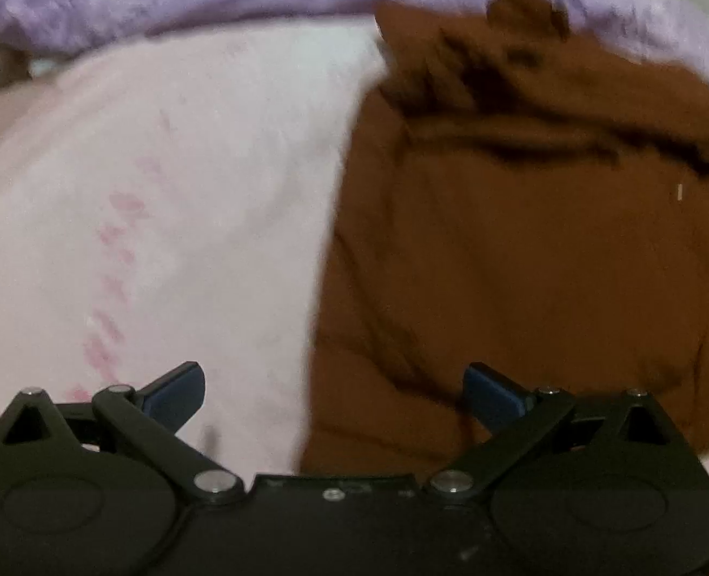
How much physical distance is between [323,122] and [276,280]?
0.152 m

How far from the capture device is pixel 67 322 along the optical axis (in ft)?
0.579

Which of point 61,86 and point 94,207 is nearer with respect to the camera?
point 94,207

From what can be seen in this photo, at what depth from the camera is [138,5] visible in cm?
45.2

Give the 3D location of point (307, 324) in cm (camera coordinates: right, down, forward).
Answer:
(-2.1, 1.7, 18.0)

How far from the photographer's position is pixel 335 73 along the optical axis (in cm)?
34.0

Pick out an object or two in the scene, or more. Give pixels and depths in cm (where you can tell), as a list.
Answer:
- large brown garment [531,250]
- pink blanket [153,218]: 22.1 cm

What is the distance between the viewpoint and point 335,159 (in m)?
0.255

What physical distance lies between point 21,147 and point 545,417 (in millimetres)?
475

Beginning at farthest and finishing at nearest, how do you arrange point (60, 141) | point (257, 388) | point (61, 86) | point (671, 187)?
point (61, 86), point (60, 141), point (671, 187), point (257, 388)

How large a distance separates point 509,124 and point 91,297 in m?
0.287

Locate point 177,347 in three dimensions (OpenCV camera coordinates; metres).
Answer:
(-0.081, 0.028, 0.170)

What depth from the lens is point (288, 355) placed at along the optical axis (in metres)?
0.170

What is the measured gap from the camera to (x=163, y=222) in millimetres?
219

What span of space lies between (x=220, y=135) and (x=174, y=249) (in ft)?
0.384

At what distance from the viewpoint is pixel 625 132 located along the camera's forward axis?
9.98 inches

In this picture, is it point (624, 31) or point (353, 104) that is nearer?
point (353, 104)

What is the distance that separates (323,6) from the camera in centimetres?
47.4
